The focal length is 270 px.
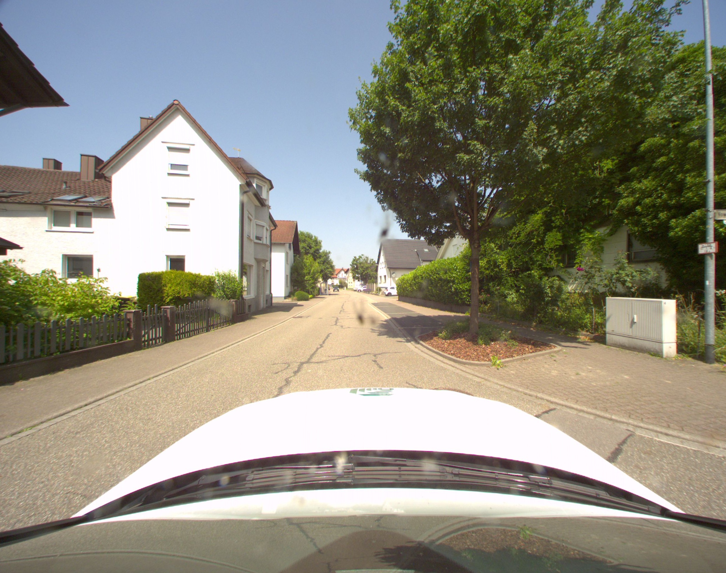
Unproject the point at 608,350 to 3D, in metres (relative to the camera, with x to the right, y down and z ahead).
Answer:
(5.47, 1.46, 6.18)

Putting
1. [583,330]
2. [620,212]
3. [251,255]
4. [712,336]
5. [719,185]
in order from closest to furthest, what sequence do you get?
[712,336], [719,185], [583,330], [620,212], [251,255]

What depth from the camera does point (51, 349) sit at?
4.90m

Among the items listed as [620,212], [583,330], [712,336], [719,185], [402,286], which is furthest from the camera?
[402,286]

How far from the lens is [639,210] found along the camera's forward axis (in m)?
7.62

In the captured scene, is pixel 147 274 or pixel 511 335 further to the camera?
pixel 147 274

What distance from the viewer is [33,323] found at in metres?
4.71

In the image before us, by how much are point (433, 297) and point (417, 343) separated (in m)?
11.2

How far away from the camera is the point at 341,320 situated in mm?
12870

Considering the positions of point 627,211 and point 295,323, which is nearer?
point 627,211

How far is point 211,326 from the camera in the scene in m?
9.85

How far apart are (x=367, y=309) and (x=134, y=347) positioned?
1419cm

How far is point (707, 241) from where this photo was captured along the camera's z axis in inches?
202

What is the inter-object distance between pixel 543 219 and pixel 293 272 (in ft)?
96.1

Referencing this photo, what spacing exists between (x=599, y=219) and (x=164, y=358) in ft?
45.7

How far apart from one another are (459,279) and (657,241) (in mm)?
7647

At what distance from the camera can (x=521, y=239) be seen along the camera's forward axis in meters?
11.8

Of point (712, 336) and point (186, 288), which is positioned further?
point (186, 288)

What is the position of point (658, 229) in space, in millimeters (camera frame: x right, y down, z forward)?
(7894, -1489, 7389)

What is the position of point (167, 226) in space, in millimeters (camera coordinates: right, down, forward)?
(-9289, -2673, 12573)

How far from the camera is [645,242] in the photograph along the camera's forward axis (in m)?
7.83

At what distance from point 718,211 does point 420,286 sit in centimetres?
1529

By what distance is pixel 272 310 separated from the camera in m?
17.3
